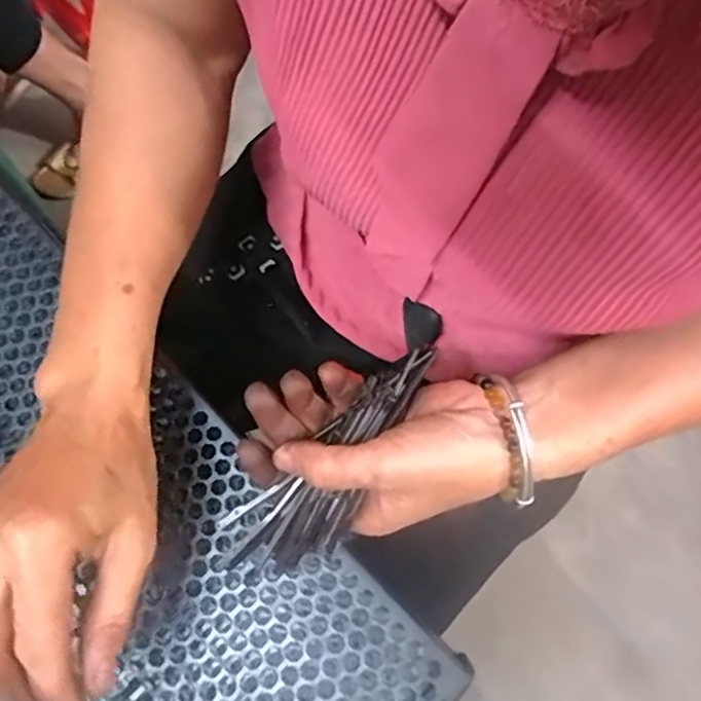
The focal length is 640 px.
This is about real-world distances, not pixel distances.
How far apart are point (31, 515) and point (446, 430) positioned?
17.5cm

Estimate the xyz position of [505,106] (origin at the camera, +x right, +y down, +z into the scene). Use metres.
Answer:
(0.057, -0.091, 0.237)

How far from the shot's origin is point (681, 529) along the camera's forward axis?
107.8 cm

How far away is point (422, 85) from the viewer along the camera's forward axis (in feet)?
0.803

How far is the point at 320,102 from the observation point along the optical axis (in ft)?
0.946

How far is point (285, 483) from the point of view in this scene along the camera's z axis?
321 millimetres

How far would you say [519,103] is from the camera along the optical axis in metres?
0.234

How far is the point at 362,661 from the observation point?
1.046 ft

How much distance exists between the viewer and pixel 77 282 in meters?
0.313

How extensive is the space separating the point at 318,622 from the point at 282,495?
0.222 ft

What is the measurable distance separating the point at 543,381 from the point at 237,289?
26.4cm

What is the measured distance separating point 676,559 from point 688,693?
19.7 centimetres

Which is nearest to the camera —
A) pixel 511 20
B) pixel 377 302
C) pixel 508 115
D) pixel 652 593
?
pixel 511 20

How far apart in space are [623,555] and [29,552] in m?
1.003

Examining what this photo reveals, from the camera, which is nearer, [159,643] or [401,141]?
[401,141]

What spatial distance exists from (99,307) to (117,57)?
5.14 inches

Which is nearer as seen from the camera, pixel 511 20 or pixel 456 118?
pixel 511 20

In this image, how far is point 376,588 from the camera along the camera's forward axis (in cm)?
33.2

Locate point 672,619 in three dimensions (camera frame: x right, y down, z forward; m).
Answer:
(0.508, 0.423, 1.006)

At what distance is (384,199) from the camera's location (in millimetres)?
290

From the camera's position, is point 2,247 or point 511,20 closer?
point 511,20

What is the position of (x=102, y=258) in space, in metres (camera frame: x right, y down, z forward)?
(-0.120, -0.045, 0.310)

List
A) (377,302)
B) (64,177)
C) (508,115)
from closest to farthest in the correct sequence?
(508,115)
(377,302)
(64,177)
